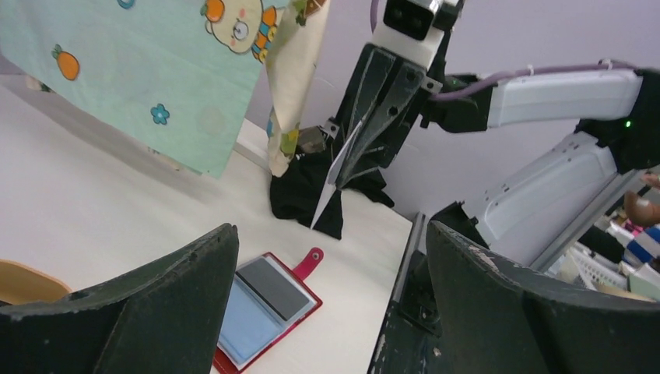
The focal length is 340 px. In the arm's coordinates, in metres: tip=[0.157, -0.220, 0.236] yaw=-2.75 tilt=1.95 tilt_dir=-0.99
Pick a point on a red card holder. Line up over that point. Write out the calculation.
Red card holder: at (301, 272)
Spot straight below the gripper: below the picture
Offset right in the picture ≈ 0.055 m
Offset up in the picture ≈ 0.237 m
Picture right, in the arm's axes = (cos(yaw), sin(yaw)) = (cos(-2.75), sin(-2.75)) = (-0.924, -0.382)
Picture up, in the arm's axes = (-sin(yaw), cos(yaw)) = (0.382, -0.924)
Move = offset right * picture right + offset up * picture up = 0.055 * (-0.924, -0.382) + 0.237 * (0.382, -0.924) = (0.040, -0.240) m
Target = tip + move = (0.157, -0.220) + (0.040, -0.240) = (0.197, -0.460) m
Length of the move = sqrt(0.040^2 + (-0.240)^2) = 0.243 m
Lined up before moving (within 0.02 m)? 0.243 >= 0.02, so no
